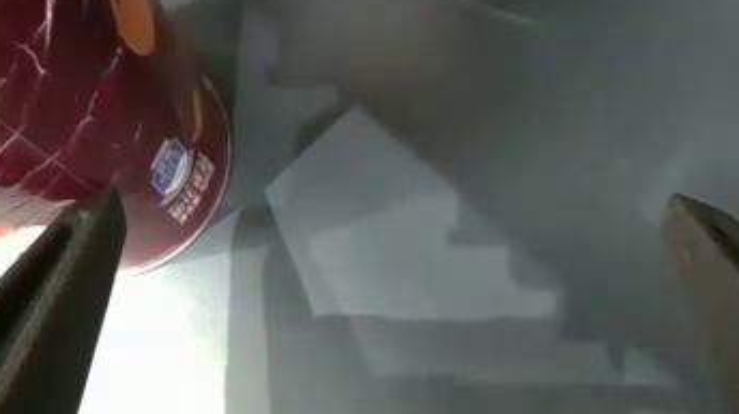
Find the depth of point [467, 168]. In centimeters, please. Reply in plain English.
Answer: The estimated depth of point [467, 168] from the camera is 20.0 centimeters.
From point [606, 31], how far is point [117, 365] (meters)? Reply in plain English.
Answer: The real-world distance between point [606, 31] and point [117, 365] is approximately 0.170 meters.
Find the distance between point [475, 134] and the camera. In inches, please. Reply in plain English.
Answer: The range from the camera to point [475, 134] is 8.0 inches.
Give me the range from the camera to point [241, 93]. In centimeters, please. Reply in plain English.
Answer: From the viewpoint of this photo, point [241, 93] is 20.4 centimeters away.
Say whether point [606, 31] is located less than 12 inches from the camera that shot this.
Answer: Yes
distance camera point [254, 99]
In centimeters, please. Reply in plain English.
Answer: The estimated depth of point [254, 99] from the camera is 20.4 centimeters.
